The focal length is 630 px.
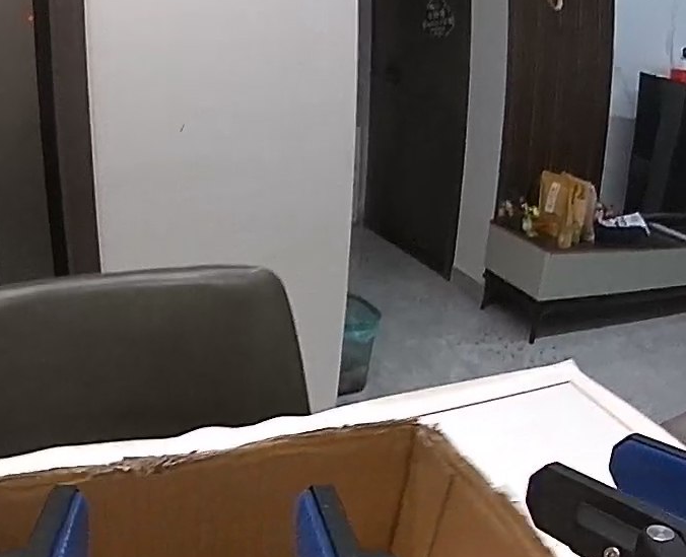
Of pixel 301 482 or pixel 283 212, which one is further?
pixel 283 212

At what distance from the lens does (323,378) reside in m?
1.62

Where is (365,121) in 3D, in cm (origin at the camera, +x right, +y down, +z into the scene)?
(16.1, -93.4, 366.3)

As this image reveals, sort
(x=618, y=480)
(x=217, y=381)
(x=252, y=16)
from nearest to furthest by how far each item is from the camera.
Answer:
(x=618, y=480) → (x=217, y=381) → (x=252, y=16)

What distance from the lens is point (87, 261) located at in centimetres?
125.5

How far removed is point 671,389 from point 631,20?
171.2 centimetres

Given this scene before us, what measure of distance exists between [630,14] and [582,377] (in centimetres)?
267.6

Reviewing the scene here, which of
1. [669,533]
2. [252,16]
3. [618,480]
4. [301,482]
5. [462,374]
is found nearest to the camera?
[669,533]

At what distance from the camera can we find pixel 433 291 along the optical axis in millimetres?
2914

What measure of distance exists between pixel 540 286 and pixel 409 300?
2.068 ft

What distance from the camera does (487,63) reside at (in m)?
2.60

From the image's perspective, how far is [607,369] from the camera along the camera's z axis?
2338 millimetres

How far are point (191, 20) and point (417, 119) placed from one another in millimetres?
2155

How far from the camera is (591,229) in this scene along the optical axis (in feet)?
8.29

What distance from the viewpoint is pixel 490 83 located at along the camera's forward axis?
2.60m

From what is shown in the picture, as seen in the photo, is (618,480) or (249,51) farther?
(249,51)

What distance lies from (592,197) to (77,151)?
2.09 meters

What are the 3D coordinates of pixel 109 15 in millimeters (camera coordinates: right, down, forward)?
(-434, -536, 1102)

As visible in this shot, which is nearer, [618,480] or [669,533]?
[669,533]

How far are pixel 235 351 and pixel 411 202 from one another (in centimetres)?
281.0

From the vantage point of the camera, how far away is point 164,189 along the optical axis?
1274mm

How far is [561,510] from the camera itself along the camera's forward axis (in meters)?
0.15

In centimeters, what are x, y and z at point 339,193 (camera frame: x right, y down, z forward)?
(-0.5, -19.8, 145.6)
